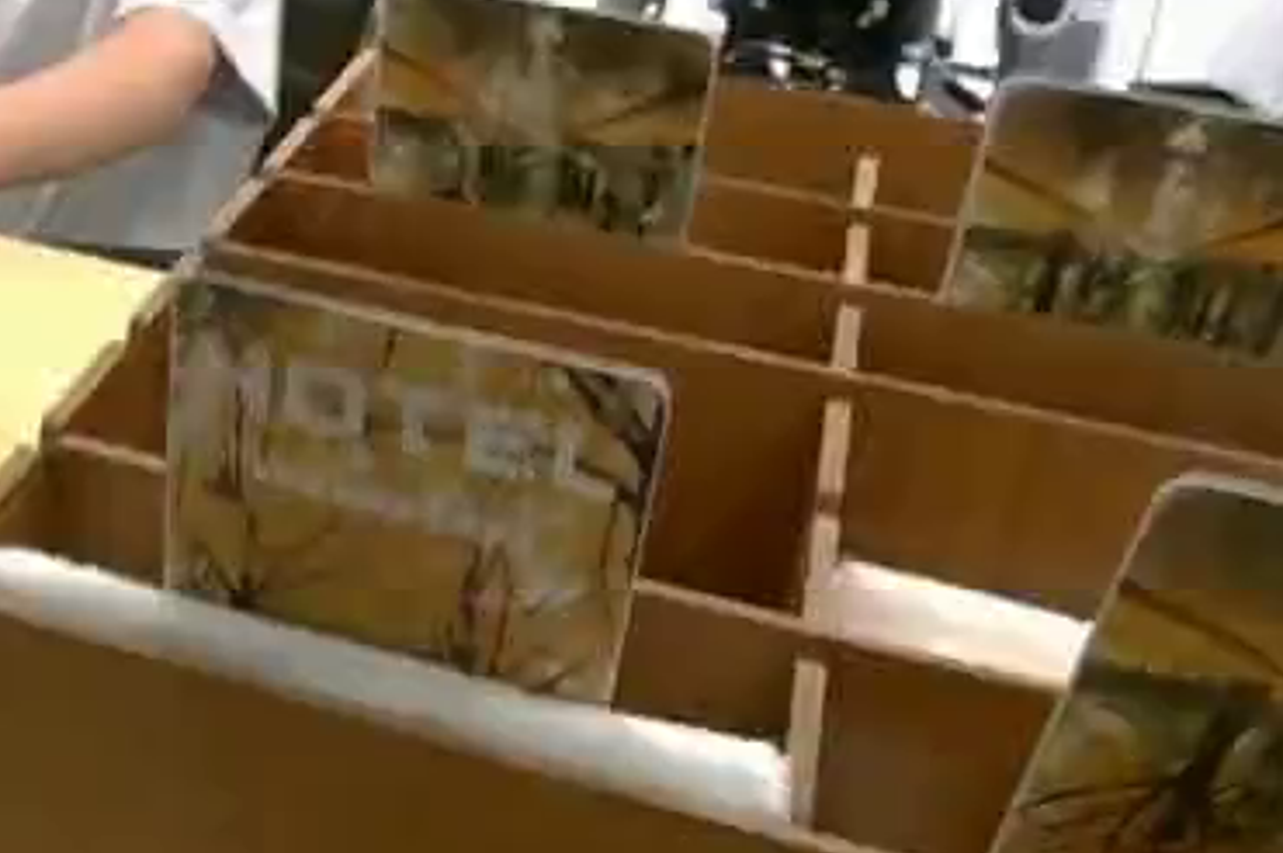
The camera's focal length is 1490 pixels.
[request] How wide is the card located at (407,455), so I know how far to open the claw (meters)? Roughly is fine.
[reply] About 0.05 m.
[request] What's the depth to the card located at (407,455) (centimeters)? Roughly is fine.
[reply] About 14 cm.
